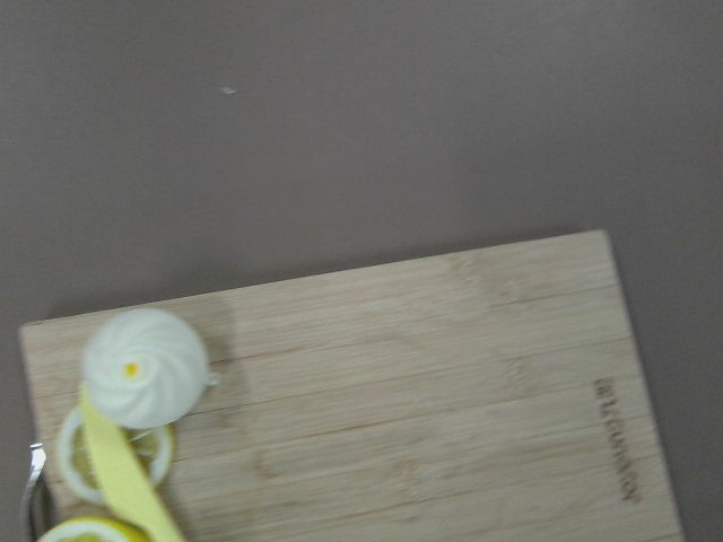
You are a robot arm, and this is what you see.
The camera sees point (x=503, y=97) at a depth of 12.6 in.
Point (x=268, y=473) is at a depth of 10.6 in.
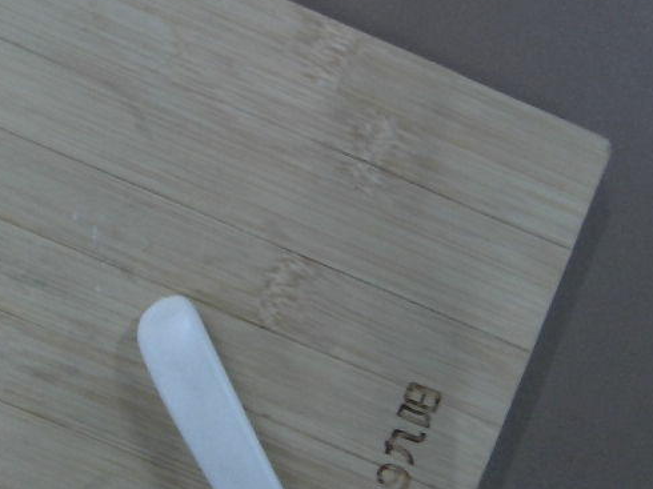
The camera sees point (x=499, y=223) at a depth of 6.9 in.
Point (x=460, y=388) is at a depth of 6.9 in.
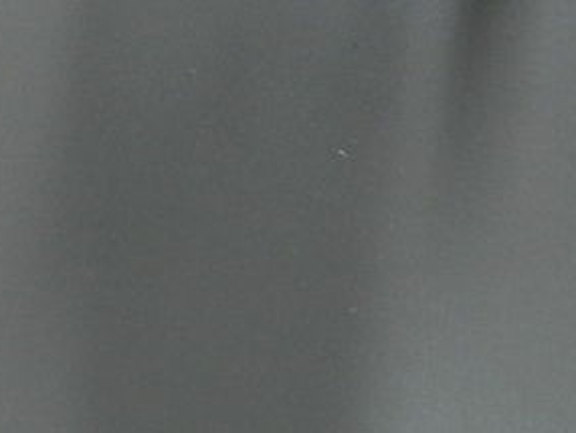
The camera sees point (x=510, y=116) at a depth of 11.5 in.
Point (x=203, y=47) is at a depth of 12.0 in.
